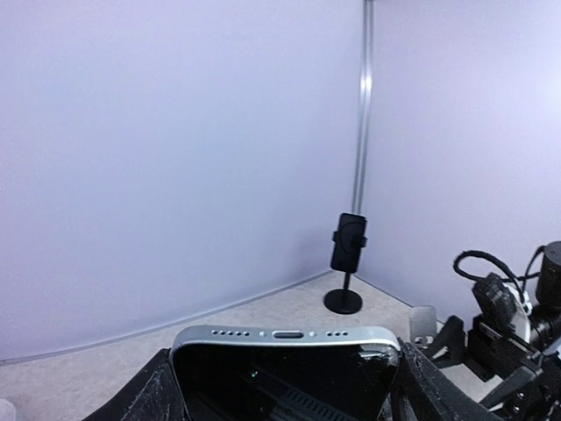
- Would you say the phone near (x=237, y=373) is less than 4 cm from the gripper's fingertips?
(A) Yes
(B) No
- (A)
